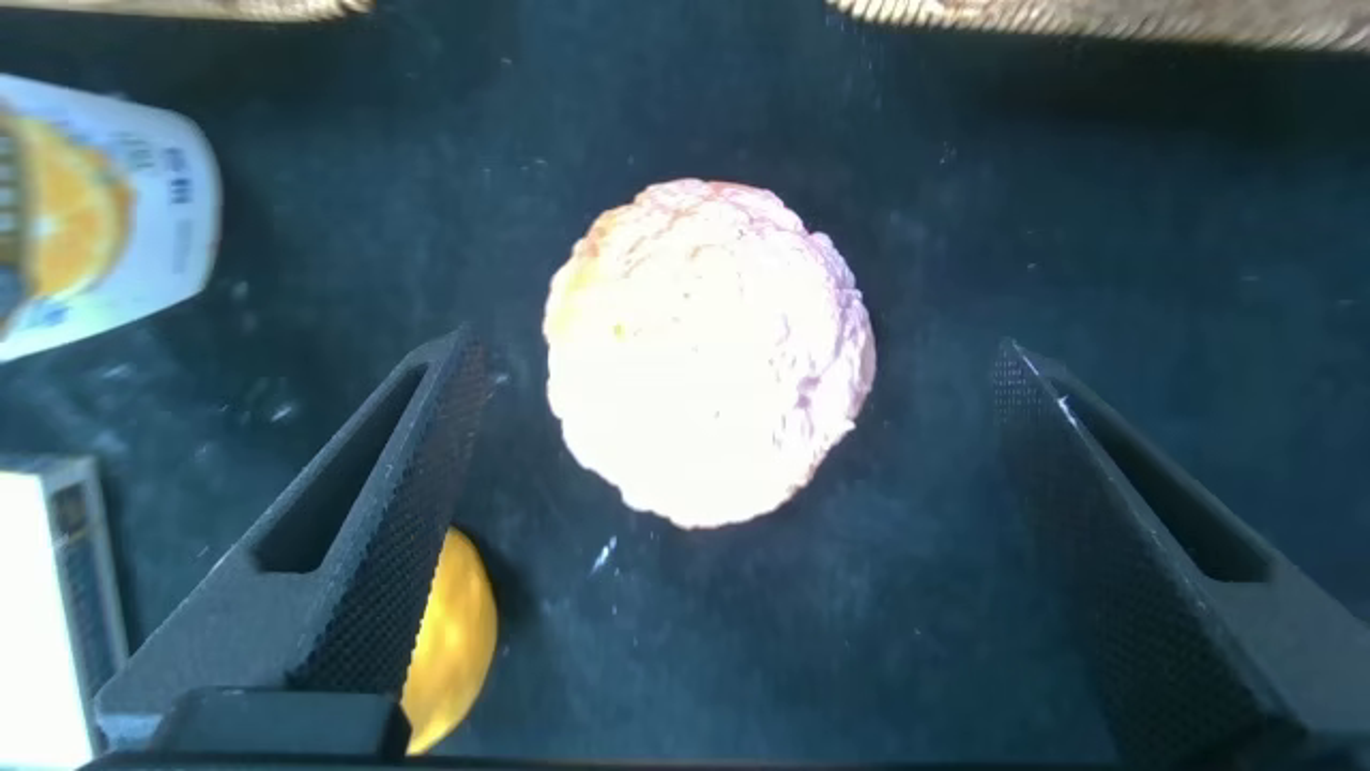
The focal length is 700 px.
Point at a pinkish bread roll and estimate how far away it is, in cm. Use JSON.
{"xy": [707, 356], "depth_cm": 13.0}
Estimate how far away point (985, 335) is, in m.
0.17
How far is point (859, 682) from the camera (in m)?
0.20
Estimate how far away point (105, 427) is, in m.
0.20
